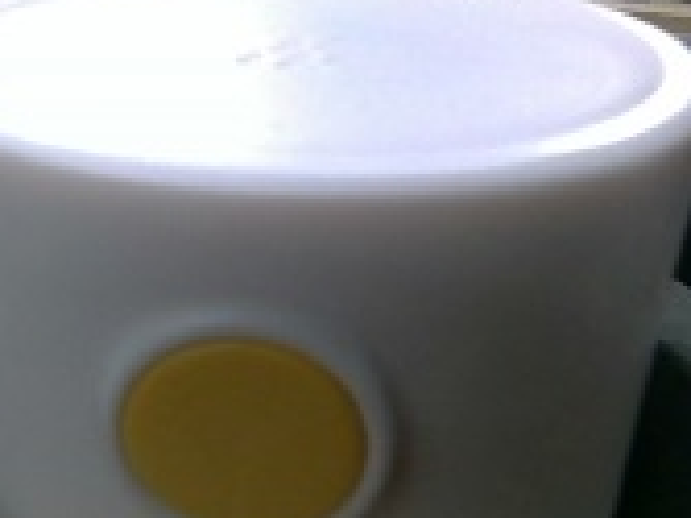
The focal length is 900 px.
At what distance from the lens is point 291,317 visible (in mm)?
54

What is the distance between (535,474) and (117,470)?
0.029 meters

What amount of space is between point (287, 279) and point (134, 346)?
0.011 metres

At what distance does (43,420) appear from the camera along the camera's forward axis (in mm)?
61

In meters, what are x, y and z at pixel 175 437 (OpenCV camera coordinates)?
(-0.011, 0.012, 0.058)

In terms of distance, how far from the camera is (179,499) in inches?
2.35

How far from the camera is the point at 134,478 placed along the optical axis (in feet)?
0.197

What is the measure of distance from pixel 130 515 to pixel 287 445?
1.3 cm

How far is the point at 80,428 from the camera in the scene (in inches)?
2.35

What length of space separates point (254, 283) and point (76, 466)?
0.020 metres

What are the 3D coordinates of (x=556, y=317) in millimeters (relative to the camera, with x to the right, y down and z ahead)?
(13, 4, 61)

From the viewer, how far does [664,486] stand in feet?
0.269

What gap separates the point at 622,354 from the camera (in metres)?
0.069

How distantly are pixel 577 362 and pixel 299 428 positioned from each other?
2.0 cm

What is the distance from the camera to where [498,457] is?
0.064 meters

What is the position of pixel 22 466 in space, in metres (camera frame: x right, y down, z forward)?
(-0.024, 0.015, 0.064)

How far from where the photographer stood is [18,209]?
0.054 meters

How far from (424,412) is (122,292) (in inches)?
0.81
